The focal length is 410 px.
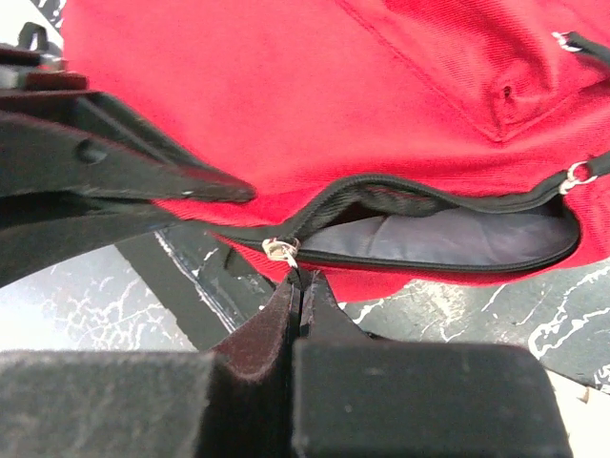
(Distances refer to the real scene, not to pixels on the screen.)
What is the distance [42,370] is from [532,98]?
22.5 centimetres

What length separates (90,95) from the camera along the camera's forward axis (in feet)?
0.551

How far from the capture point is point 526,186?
20.4 centimetres

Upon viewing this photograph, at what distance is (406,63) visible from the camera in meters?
0.226

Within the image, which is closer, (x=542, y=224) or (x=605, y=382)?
(x=542, y=224)

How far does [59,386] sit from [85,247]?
0.420 ft

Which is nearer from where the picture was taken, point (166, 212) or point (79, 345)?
point (166, 212)

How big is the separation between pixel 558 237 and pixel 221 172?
16.6 cm

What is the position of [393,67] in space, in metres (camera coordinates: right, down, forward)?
(0.049, -0.089, 0.227)

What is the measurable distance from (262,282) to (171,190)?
0.254 metres

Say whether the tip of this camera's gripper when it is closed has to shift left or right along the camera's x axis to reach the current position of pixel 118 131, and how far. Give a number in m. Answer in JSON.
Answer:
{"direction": "left", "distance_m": 0.073}

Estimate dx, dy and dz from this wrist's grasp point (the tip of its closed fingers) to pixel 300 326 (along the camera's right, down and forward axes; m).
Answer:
(-0.001, 0.004, -0.052)

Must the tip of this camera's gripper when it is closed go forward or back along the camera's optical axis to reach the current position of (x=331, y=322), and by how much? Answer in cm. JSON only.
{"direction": "back", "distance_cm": 5.7}

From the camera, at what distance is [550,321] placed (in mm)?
304

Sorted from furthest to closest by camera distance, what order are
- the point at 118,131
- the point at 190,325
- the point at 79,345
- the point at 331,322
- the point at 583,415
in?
the point at 79,345 > the point at 190,325 > the point at 583,415 > the point at 118,131 > the point at 331,322

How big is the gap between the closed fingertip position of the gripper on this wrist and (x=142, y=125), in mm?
99

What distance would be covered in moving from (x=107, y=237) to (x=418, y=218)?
135 millimetres

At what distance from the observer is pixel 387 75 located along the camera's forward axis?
0.226 m

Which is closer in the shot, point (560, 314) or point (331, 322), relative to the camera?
point (331, 322)

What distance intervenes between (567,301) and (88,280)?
19.55 inches

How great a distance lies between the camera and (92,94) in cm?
16.9

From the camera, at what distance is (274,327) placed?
91mm

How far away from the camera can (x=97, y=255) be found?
488 millimetres

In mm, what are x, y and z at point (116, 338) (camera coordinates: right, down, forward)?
(-220, 128, 493)

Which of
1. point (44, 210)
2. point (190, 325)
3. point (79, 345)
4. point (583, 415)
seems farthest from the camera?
point (79, 345)

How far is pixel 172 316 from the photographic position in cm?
45.4

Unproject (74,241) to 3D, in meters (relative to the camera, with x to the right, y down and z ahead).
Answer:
(-0.077, 0.004, 0.142)
